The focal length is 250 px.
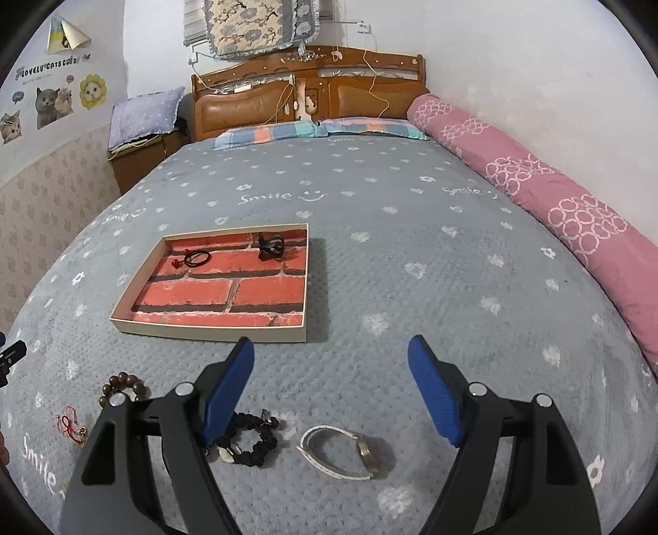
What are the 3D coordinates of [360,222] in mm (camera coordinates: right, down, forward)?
(67, -106, 549)

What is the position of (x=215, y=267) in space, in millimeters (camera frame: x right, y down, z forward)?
(-211, -5, 436)

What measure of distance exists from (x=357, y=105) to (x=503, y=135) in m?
1.06

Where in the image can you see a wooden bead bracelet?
[122,382]

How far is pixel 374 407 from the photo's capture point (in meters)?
0.25

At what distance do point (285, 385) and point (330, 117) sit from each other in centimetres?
179.0

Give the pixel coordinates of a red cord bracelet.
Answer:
(70, 428)

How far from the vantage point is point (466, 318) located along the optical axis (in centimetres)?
33.2

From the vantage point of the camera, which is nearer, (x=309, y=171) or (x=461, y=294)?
(x=461, y=294)

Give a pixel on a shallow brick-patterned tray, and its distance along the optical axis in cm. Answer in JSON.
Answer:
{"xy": [206, 331], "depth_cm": 30.0}

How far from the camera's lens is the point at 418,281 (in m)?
0.40

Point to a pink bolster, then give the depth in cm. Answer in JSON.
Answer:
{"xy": [535, 181], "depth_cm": 58.5}

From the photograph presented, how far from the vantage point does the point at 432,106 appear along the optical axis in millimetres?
1261

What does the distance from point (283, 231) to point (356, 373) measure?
304mm

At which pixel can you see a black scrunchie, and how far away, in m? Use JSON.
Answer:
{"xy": [247, 445], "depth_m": 0.214}

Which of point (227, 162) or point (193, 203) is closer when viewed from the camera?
point (193, 203)

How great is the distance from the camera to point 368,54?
1.37 metres

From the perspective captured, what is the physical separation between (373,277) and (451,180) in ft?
1.94

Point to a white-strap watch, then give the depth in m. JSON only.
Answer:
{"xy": [341, 451], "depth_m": 0.213}

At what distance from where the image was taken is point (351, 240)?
494 millimetres

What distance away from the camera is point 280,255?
44.6 cm

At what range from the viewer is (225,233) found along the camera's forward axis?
48.0 centimetres

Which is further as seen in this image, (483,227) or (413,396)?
(483,227)
